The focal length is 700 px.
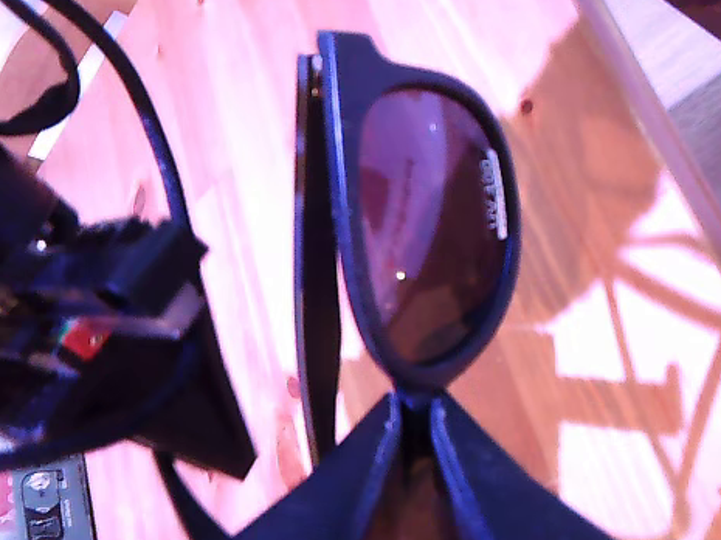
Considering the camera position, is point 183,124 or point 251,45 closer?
point 251,45

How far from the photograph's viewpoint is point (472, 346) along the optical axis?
0.123 m

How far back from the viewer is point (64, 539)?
52.6 cm

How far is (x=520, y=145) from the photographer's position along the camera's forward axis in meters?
0.275

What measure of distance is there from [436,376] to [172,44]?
45.5 cm

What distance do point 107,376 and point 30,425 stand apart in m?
0.021

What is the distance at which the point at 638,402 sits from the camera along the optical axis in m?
0.232

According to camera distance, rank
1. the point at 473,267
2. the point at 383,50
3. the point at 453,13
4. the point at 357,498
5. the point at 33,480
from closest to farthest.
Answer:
the point at 357,498 → the point at 473,267 → the point at 453,13 → the point at 383,50 → the point at 33,480

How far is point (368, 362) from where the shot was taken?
13.12 inches

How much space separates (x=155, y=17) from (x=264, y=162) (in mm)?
203

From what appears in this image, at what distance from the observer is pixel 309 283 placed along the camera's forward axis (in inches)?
4.73

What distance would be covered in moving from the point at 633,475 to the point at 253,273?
0.806 feet

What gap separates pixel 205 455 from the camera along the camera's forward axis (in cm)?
21.7

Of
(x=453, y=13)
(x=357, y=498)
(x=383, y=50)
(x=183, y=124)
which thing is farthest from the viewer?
(x=183, y=124)

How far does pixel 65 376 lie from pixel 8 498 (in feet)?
1.339

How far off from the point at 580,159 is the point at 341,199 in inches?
6.65

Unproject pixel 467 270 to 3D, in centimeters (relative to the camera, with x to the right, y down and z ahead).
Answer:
(1.9, 0.0, 12.4)

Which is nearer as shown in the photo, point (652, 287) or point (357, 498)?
point (357, 498)

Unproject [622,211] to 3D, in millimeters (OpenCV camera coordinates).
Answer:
(91, -20, 241)

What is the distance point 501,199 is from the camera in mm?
129

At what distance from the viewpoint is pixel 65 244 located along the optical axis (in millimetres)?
180

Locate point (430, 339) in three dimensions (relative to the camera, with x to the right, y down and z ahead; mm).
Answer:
(12, 12, 121)

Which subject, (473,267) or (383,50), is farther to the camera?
(383,50)
